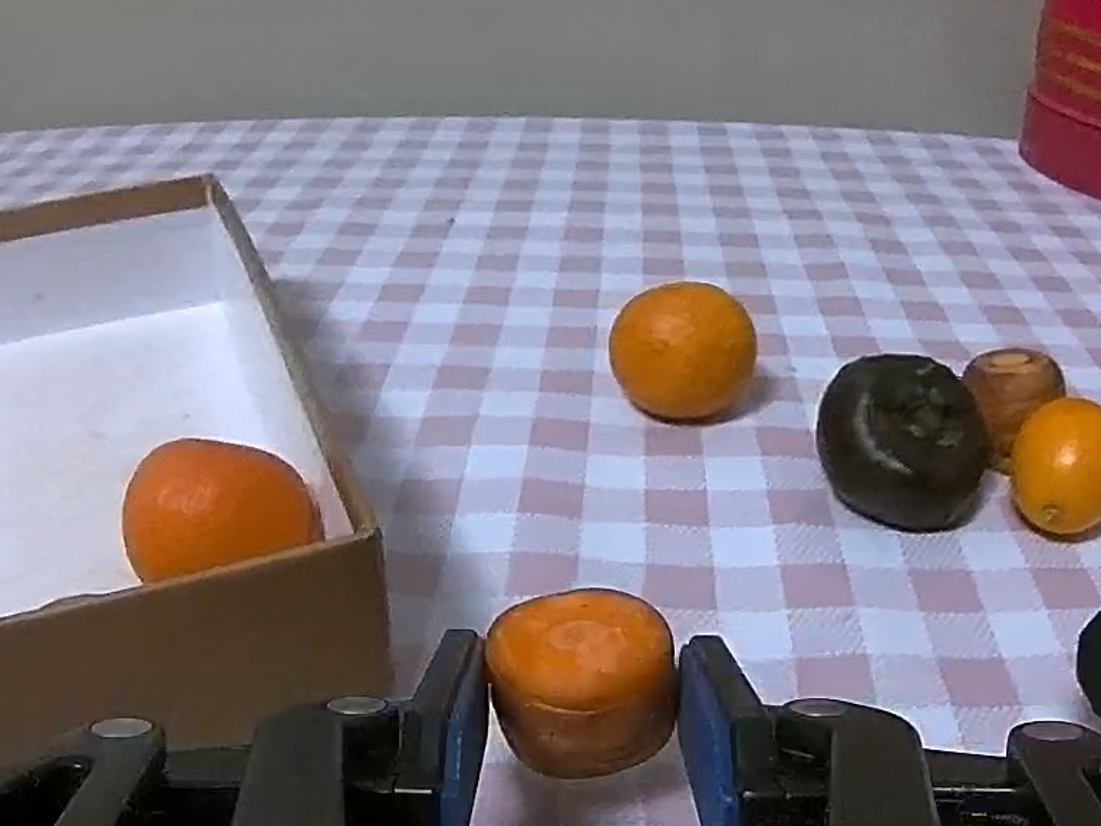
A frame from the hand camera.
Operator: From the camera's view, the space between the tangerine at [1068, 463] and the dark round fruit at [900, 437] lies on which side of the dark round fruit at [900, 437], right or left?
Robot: Right
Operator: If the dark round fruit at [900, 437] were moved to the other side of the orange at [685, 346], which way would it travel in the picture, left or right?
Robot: Left
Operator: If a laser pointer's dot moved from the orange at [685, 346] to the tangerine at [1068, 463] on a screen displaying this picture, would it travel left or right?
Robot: Right
